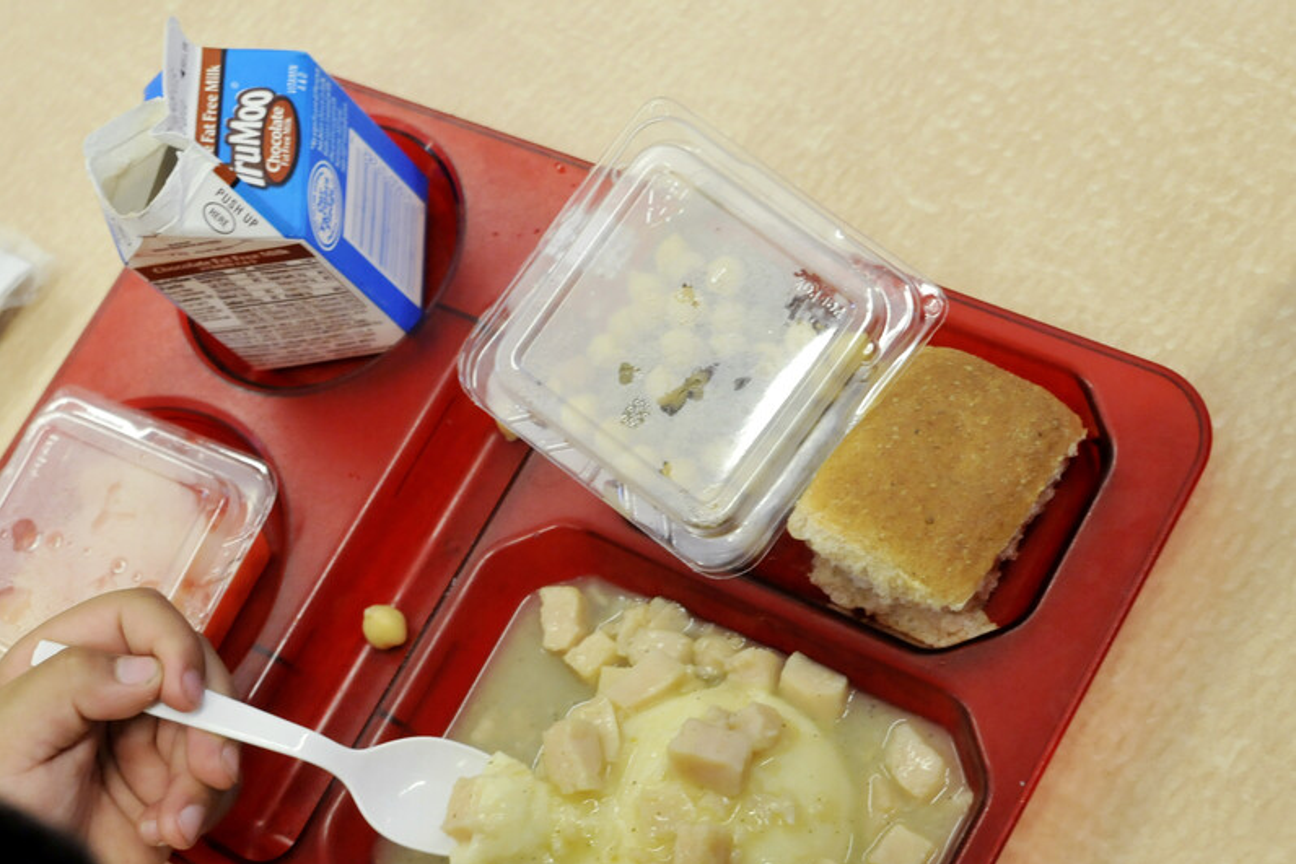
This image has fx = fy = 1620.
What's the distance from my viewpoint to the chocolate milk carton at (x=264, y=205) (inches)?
18.0
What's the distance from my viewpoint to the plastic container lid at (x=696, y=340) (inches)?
18.4
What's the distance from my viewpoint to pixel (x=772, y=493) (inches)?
18.0
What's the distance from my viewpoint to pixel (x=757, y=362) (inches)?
18.1
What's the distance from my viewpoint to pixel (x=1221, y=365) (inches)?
18.9
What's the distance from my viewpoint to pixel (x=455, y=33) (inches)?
23.2
